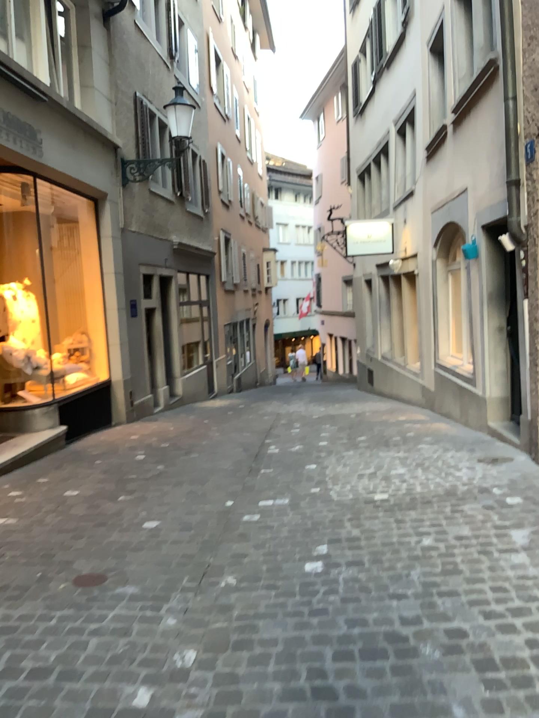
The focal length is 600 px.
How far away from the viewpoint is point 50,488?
4906 mm

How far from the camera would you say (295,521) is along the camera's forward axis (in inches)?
154

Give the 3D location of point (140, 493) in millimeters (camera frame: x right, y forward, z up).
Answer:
(-1009, 4723, -1125)

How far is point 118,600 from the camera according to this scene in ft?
9.42

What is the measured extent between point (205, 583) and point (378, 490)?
1.80m

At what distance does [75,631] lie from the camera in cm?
258

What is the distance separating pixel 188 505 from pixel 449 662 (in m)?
2.52

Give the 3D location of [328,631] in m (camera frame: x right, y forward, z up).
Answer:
(0.25, 2.49, -1.17)

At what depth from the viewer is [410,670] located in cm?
219

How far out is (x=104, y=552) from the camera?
3.48m

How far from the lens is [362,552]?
3303mm

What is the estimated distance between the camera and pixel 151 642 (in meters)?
2.49

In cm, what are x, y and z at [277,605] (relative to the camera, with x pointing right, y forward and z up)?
(4, 275, -117)

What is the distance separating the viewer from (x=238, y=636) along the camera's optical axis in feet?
8.20

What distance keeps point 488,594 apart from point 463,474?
198 cm
